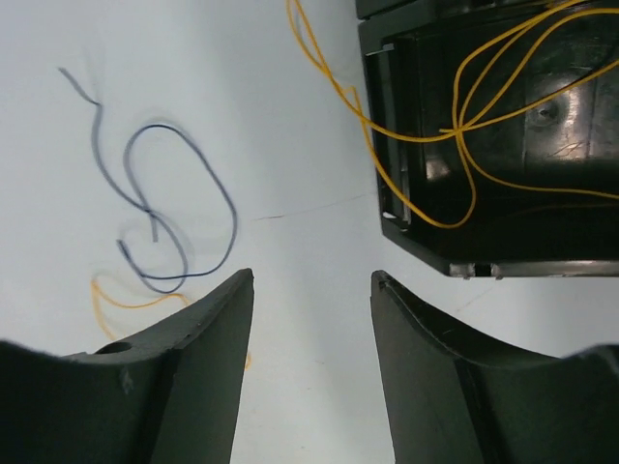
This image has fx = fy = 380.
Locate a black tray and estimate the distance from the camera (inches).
x=503, y=253, 7.2 in

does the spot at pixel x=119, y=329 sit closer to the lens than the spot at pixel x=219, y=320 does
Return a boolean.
False

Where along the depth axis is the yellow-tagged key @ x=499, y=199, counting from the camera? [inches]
Not in the image.

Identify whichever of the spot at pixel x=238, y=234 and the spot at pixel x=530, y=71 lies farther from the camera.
The spot at pixel x=238, y=234.

